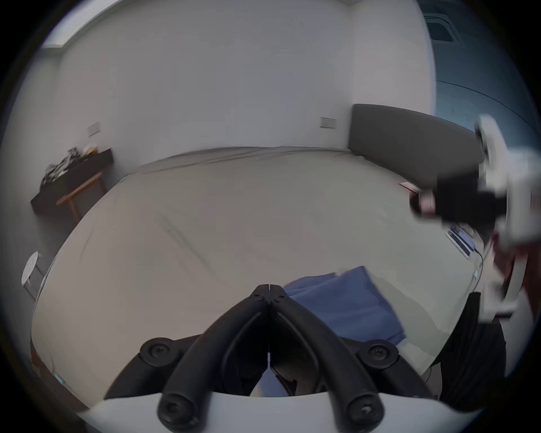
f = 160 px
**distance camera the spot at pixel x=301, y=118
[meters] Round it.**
around 1.22 m

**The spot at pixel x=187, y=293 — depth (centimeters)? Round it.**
around 25 cm

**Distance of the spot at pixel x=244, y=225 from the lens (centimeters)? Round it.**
around 42 cm

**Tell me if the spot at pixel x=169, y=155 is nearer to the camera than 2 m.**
yes

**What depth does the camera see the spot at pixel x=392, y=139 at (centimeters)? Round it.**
around 90 cm

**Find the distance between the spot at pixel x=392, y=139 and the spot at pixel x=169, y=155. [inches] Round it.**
around 70 in

